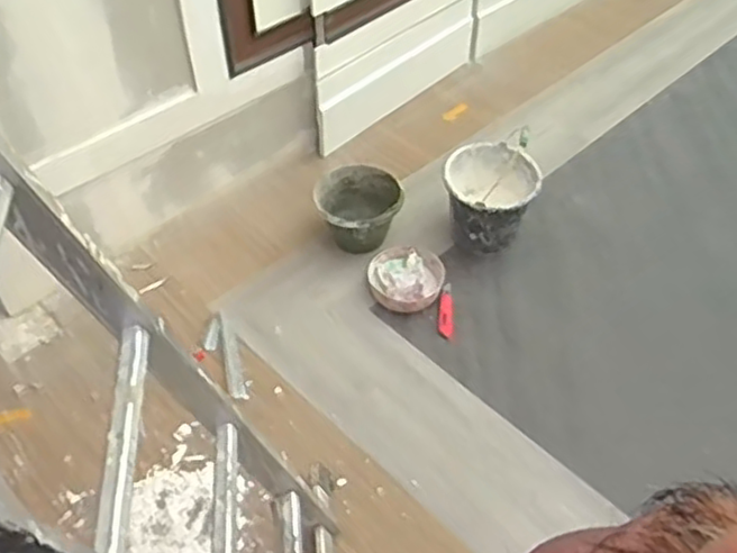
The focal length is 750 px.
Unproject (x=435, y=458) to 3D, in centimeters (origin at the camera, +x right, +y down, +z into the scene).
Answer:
(14.7, 39.7, 162.8)

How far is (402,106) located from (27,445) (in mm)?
1523

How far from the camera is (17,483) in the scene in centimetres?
157.6

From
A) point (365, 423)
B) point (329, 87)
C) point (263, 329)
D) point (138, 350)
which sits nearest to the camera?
point (138, 350)

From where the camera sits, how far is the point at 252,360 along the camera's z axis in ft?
5.880

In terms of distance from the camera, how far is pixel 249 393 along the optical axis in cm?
174.2

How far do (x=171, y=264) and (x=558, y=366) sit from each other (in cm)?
102.6

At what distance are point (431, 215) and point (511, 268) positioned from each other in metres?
0.283

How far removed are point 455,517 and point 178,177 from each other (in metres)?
1.107

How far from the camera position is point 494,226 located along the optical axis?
78.25 inches

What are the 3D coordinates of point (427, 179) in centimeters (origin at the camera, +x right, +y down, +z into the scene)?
(16.8, -27.5, 210.9)

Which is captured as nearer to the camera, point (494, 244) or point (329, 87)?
point (494, 244)

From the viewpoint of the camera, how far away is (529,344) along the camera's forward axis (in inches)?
75.25

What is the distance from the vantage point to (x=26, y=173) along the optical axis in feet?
2.602

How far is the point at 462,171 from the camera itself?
81.39 inches

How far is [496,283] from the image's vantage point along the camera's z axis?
197.3 centimetres

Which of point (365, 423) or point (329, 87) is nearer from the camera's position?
point (365, 423)

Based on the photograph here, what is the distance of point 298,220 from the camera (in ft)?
6.736

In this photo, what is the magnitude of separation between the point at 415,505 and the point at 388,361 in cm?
36.2

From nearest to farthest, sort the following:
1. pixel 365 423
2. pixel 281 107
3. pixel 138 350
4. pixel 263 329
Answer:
1. pixel 138 350
2. pixel 365 423
3. pixel 263 329
4. pixel 281 107

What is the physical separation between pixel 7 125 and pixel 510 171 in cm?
121.1

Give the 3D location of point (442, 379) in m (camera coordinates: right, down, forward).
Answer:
(0.174, 0.242, 1.751)

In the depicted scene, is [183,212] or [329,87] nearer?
[183,212]
